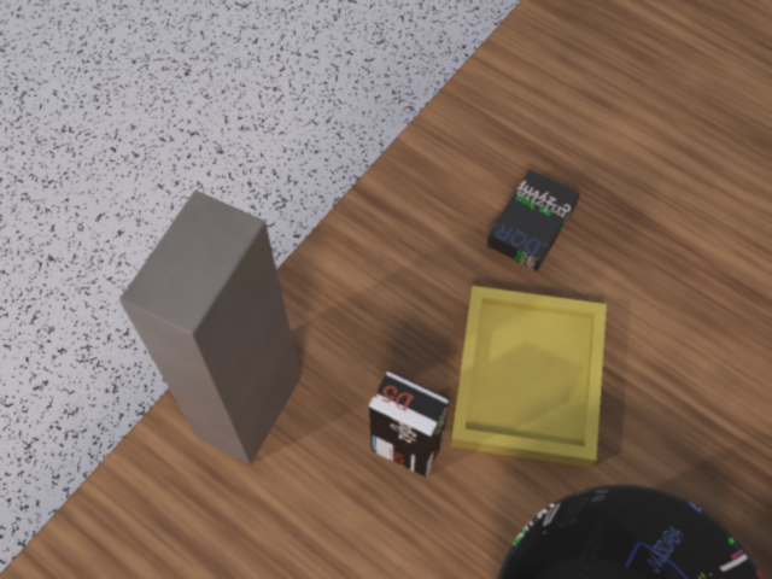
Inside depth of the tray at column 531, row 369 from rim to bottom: 8 mm
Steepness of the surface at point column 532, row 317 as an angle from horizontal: 1°
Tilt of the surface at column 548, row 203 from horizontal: 0°
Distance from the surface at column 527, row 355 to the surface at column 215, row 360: 202 mm
